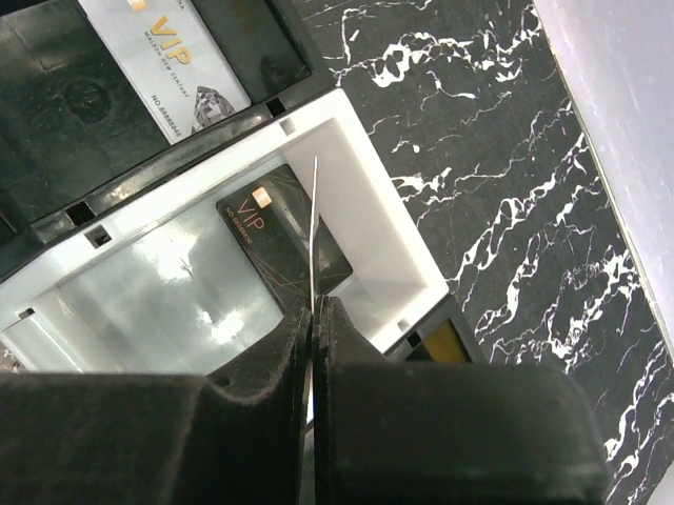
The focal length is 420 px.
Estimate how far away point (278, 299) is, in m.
0.259
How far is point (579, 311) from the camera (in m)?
0.403
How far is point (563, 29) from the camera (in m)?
0.388
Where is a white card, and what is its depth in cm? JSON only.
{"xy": [162, 46], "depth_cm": 22.8}
